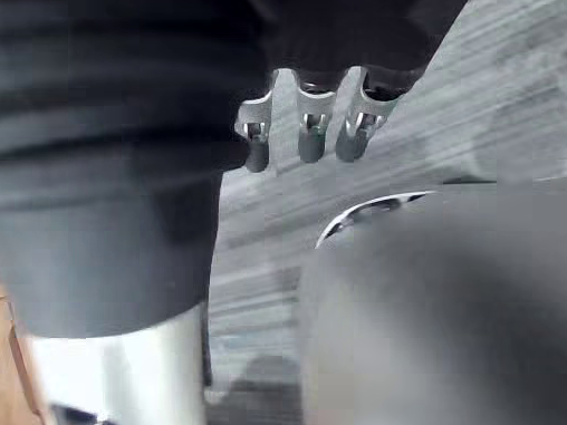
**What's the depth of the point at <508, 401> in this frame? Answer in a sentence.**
I'd say 6.3 cm.

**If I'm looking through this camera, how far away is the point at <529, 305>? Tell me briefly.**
Approximately 7.4 cm.

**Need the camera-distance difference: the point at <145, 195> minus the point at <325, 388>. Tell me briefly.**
Looks like -3.1 cm.

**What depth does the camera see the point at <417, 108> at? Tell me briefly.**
55.4 cm.

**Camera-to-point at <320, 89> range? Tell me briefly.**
Somewhere near 14.7 cm.

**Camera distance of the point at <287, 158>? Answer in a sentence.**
That's 65.1 cm.

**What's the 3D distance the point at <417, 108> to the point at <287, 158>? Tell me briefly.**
Looks like 23.8 cm.

